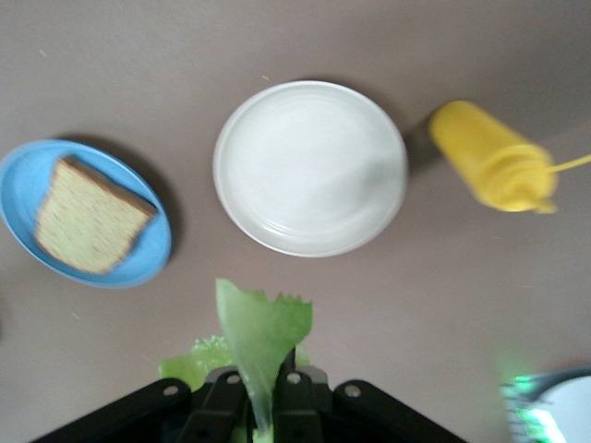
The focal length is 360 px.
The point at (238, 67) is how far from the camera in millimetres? About 344 millimetres
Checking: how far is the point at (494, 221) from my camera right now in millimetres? About 417 millimetres
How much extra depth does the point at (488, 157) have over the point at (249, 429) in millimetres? About 132 millimetres
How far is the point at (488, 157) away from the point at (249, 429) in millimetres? About 226 millimetres
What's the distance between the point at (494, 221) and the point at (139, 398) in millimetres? About 421 millimetres
